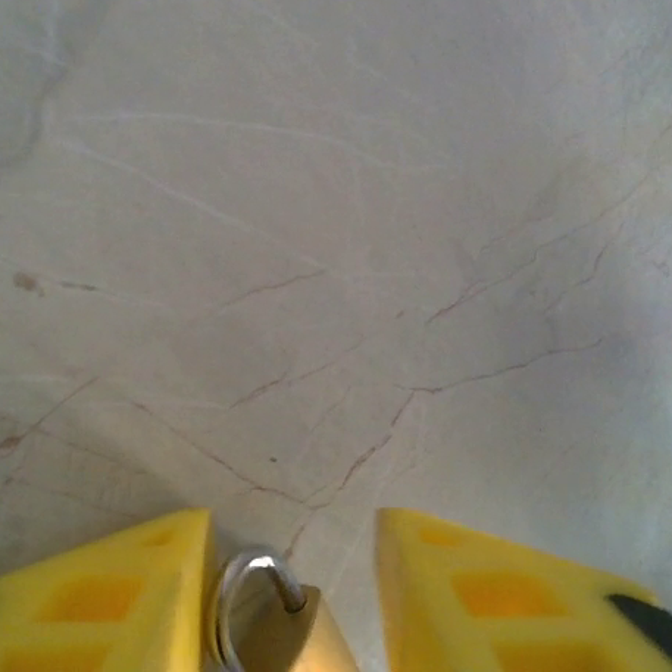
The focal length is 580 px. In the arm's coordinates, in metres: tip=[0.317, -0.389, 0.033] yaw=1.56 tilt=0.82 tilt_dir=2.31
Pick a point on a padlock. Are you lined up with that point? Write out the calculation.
Padlock: at (268, 628)
Spot straight below the gripper: (251, 523)
Offset right in the picture: about 0.002 m
Offset up in the picture: about -0.018 m
Picture right, in the arm's axes = (cos(yaw), sin(yaw)) = (cos(1.56), sin(1.56)) = (0.011, 1.000)
Picture up, in the arm's axes = (-sin(yaw), cos(yaw)) = (-1.000, 0.011)
Move = offset right * picture right + offset up * picture up = 0.002 * (0.011, 1.000) + (-0.018) * (-1.000, 0.011) = (0.018, 0.002) m
New position = tip + move = (0.317, -0.389) + (0.018, 0.002) = (0.335, -0.387) m
Length of the move = sqrt(0.018^2 + 0.002^2) = 0.018 m
Lined up (within 0.02 m)? 0.018 < 0.02, so yes
